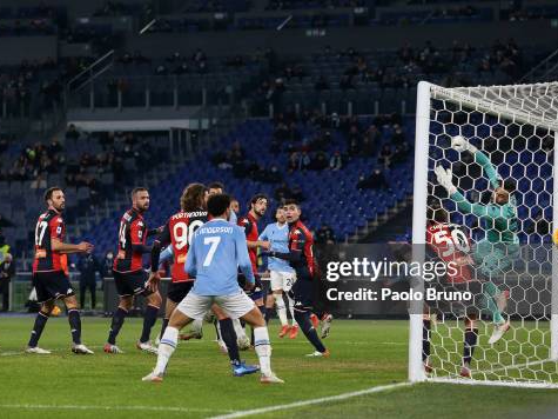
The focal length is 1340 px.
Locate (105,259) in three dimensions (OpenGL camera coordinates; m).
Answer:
(-4.81, -1.38, -36.99)

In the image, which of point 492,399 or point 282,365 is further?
point 282,365

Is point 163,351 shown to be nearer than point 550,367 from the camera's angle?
Yes

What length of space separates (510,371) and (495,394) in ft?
9.33

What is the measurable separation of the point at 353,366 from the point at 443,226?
201cm

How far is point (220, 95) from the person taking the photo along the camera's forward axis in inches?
1823

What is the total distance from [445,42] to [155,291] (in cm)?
3212

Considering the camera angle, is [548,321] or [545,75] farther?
[545,75]

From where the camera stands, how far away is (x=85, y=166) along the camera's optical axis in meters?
44.2

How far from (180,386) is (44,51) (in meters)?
41.5

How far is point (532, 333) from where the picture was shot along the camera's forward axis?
2333 centimetres

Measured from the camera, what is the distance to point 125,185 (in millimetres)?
43832

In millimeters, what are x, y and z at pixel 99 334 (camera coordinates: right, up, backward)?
(-3199, -2227, -23791)

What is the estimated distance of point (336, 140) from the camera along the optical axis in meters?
43.4

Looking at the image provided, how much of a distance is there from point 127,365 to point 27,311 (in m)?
20.0

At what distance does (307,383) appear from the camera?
1343 centimetres

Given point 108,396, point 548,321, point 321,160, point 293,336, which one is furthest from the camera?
point 321,160

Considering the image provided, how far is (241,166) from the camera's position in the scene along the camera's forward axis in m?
42.2

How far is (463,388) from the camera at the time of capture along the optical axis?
515 inches

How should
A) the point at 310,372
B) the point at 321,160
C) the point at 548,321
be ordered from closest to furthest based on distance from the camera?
the point at 310,372
the point at 548,321
the point at 321,160

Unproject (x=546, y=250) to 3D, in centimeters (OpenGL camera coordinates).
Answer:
(564, -85, -2839)

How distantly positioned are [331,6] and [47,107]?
11778mm

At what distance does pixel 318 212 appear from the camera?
38975 millimetres
